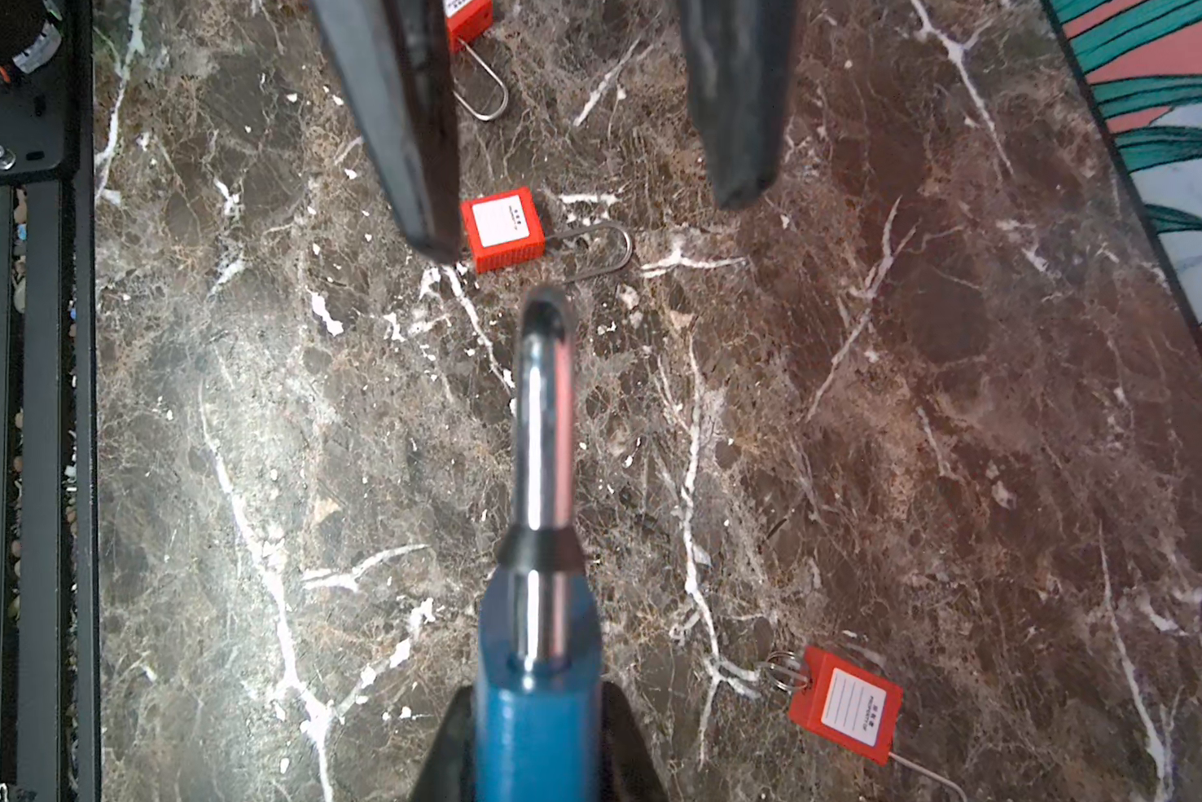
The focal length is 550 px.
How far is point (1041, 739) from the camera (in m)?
0.31
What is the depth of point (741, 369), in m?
0.35
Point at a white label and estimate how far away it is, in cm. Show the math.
Location: (854, 704)
Endpoints: (827, 696), (881, 719)
Span in the image = sqrt((881 - 827)^2 + (719 - 696)^2) = 59 px
True span: about 3.1 cm
Distance = focal length * true span / span in the image = 550 * 3.1 / 59 = 28.9 cm
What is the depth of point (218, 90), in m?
0.38
